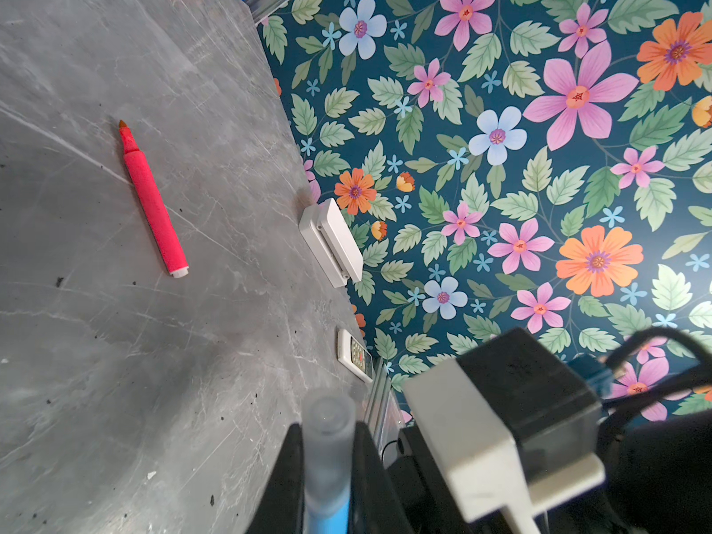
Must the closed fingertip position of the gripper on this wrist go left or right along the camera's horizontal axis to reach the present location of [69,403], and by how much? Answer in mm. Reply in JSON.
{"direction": "left", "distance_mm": 156}

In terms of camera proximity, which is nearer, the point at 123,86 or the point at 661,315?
the point at 123,86

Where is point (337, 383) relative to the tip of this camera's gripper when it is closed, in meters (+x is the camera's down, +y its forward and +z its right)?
(0.121, 0.378, -0.023)

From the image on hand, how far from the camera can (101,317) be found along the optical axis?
18.3 centimetres

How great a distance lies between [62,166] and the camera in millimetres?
183

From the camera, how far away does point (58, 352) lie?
15.8 centimetres

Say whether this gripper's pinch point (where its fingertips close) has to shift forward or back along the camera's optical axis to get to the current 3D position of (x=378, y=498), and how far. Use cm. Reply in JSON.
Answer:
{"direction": "back", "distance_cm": 2.8}

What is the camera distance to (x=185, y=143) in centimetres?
29.3

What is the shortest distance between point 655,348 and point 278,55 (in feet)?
2.836

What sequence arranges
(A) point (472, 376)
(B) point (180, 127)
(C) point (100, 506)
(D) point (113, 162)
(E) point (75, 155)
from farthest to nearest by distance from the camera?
(B) point (180, 127), (D) point (113, 162), (E) point (75, 155), (C) point (100, 506), (A) point (472, 376)

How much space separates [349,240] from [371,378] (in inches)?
9.89

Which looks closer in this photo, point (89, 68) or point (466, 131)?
point (89, 68)

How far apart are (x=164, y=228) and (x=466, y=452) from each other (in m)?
0.249

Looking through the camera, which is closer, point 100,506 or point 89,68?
point 100,506

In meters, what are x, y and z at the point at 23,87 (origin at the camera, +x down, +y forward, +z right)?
(-0.107, 0.173, -0.212)

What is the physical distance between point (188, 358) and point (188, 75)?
11.54 inches

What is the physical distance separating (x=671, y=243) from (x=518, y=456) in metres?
0.652

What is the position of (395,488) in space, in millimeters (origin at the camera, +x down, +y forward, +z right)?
(50, 72, 9)

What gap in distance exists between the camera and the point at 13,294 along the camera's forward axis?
14.6cm

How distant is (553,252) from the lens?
1.894 ft

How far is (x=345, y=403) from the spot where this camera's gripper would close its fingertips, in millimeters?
15

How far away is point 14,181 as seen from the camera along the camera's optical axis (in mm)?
157

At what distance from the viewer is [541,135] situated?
20.97 inches

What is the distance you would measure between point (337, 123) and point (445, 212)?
27.1 centimetres

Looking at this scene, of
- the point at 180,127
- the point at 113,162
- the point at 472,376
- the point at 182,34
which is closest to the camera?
the point at 472,376

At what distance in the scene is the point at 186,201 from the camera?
0.902 feet

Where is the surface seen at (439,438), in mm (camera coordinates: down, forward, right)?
(46, 87, 23)
